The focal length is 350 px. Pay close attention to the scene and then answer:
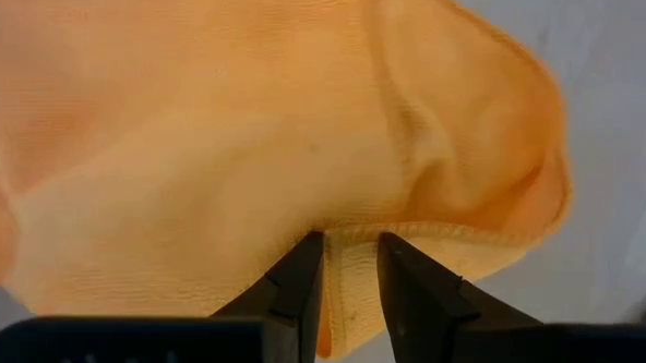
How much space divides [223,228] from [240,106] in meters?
0.05

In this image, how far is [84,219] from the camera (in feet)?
0.43

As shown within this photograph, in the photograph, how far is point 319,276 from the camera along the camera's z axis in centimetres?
8.2

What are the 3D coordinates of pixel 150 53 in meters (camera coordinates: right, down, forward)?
(-0.066, -0.049, 0.135)

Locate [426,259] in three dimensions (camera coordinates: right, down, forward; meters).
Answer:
(0.024, 0.019, 0.083)

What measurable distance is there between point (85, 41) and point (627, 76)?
214 mm

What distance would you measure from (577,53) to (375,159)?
0.10 meters

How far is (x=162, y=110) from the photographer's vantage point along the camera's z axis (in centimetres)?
13.4

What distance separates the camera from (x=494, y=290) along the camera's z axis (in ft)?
0.49

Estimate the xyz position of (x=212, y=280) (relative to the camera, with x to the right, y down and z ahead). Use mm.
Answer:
(-41, 37, 129)

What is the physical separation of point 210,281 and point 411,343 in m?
0.08

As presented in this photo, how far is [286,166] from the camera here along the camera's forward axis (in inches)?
5.27

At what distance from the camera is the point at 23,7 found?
130 mm

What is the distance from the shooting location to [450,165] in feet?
0.44

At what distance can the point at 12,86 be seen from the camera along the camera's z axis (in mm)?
128

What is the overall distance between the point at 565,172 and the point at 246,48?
0.438ft

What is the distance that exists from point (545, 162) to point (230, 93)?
0.409ft

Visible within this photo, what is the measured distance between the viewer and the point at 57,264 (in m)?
0.13

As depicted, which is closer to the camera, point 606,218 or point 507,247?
point 507,247
